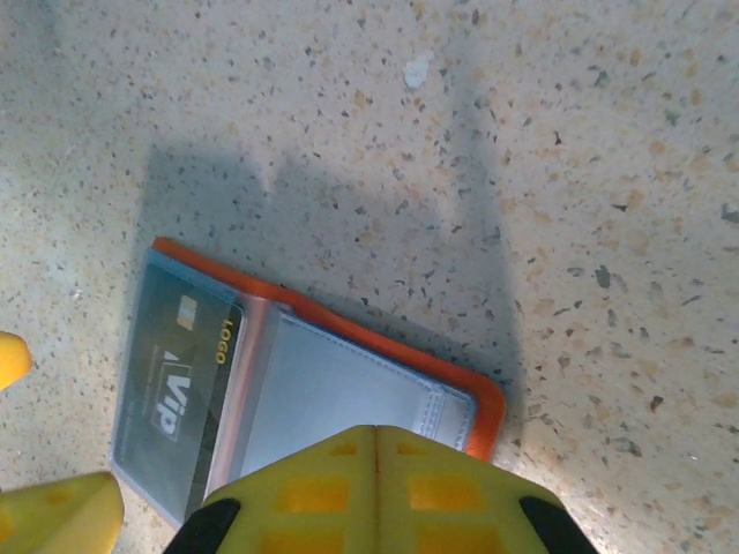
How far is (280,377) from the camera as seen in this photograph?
13.9cm

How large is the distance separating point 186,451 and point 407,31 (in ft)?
0.51

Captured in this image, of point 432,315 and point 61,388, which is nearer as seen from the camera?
point 432,315

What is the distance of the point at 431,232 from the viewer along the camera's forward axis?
0.12 metres

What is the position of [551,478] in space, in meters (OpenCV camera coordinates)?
(0.044, 0.048, 0.109)

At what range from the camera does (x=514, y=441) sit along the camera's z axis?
0.373ft

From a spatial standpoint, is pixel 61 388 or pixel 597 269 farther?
pixel 61 388

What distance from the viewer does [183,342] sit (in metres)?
0.16

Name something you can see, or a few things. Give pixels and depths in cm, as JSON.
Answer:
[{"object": "card holder", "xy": [348, 394], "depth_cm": 12.7}]

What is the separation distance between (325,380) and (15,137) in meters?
0.23

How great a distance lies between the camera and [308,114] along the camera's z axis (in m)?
0.14

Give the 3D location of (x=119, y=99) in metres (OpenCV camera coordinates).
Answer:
(-0.108, -0.078, 0.192)

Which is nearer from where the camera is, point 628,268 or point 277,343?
point 628,268

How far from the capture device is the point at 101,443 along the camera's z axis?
0.21 meters

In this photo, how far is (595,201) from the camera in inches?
4.06

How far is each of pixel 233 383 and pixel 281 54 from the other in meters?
0.11

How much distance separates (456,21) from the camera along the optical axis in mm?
118

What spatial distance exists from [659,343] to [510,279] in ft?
0.11
